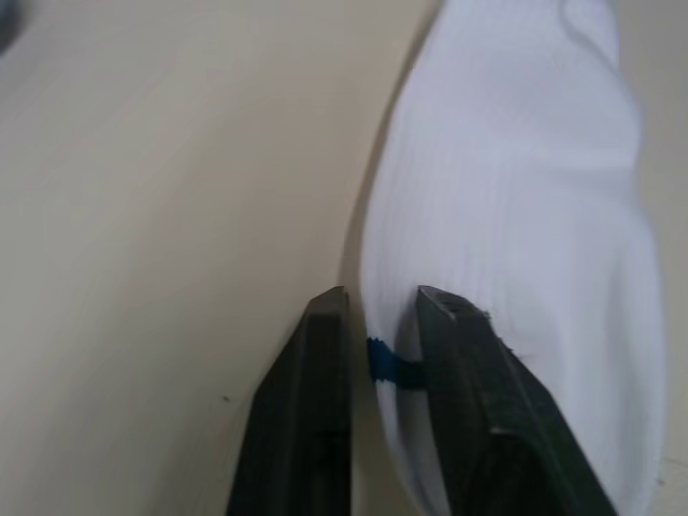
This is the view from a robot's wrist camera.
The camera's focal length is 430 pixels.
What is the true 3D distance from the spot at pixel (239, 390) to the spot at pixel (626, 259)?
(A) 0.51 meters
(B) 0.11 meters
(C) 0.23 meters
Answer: B
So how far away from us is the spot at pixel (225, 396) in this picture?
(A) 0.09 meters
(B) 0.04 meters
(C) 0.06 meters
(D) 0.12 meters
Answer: A
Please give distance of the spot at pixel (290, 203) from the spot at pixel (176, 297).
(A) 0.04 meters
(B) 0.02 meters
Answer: A
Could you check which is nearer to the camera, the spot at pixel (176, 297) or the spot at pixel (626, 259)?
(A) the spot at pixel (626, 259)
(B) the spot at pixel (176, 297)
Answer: B
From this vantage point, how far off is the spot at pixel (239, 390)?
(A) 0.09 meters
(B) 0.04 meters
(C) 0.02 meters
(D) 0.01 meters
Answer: A
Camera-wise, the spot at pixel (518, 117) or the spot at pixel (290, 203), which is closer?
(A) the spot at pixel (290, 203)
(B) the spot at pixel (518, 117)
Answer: A
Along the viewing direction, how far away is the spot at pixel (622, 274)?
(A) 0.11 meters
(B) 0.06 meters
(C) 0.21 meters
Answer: A
